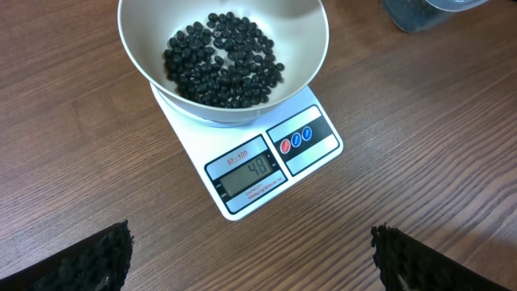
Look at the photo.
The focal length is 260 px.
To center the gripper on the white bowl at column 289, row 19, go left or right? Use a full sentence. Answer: From the hand's current position, the white bowl at column 289, row 19 is to the right.
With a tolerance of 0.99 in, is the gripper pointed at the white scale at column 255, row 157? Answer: Nope
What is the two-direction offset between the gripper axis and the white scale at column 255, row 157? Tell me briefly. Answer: Go 0.1 in to the left and 2.2 in down.
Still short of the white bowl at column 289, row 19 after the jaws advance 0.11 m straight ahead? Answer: Yep
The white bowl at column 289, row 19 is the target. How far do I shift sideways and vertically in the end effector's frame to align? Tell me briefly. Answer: It's 1.2 in to the right and 2.8 in up.
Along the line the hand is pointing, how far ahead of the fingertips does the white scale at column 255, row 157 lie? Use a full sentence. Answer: The axial distance from the jaws to the white scale at column 255, row 157 is 6.4 in.
